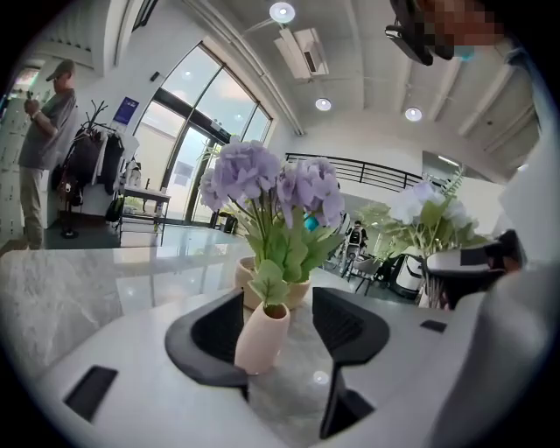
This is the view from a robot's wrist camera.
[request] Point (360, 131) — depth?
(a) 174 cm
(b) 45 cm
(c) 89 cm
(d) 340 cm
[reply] (d) 340 cm
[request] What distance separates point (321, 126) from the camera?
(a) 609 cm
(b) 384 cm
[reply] (b) 384 cm
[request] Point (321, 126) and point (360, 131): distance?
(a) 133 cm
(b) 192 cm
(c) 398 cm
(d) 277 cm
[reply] (a) 133 cm
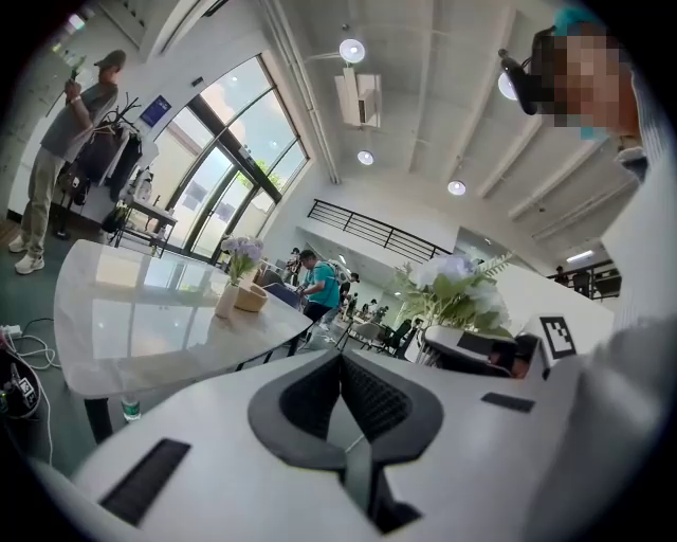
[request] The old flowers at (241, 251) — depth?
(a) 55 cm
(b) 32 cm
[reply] (a) 55 cm
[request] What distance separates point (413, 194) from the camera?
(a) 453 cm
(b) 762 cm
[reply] (a) 453 cm
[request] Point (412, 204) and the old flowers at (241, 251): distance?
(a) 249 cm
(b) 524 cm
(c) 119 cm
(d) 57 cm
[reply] (b) 524 cm
